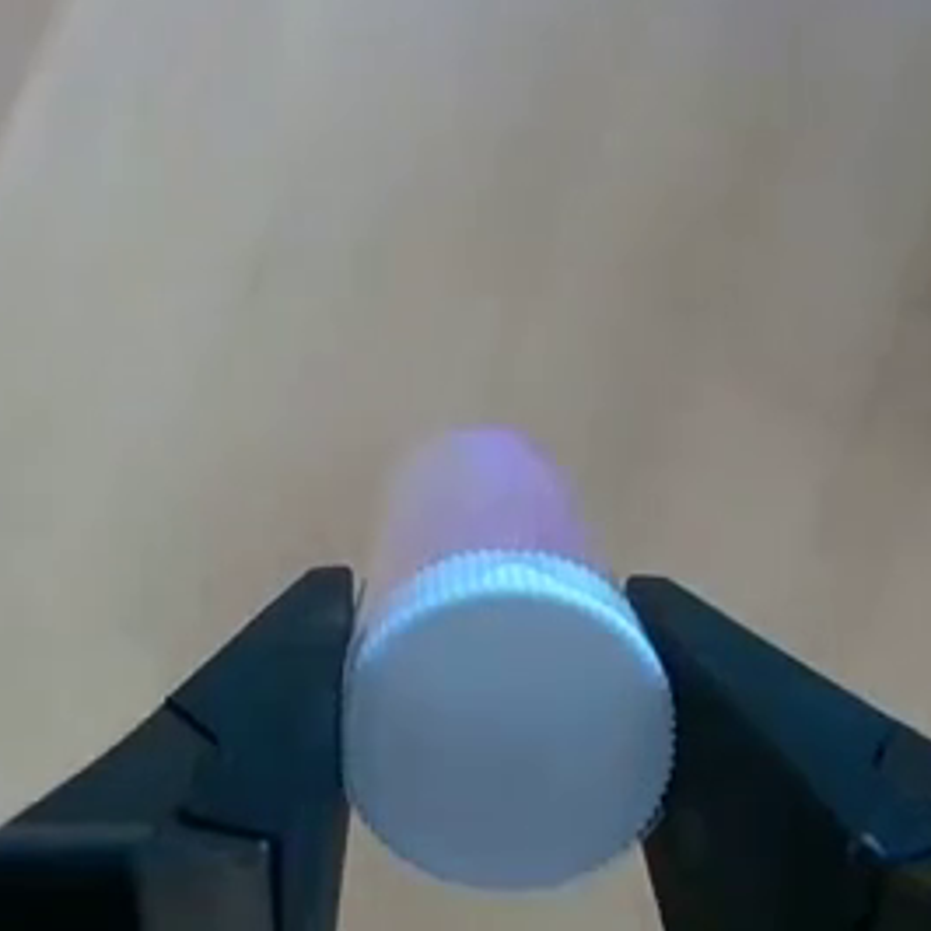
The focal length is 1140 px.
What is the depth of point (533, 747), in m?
0.09
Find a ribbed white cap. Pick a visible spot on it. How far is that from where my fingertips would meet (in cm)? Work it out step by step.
Where the fingertips would meet: pixel (503, 632), depth ≈ 11.0 cm
Ribbed white cap: pixel (509, 719), depth ≈ 8.7 cm
Forward = object depth - fingertip depth = 8.7 - 11.0 = -2.3 cm
Right of the fingertips ≈ -0.2 cm
Down from the fingertips ≈ 0.3 cm
Total distance = √(forward² + right² + down²) = √((-2.3)² + (-0.2)² + 0.3²) = 2.3 cm
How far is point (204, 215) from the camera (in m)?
0.29
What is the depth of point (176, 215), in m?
0.29
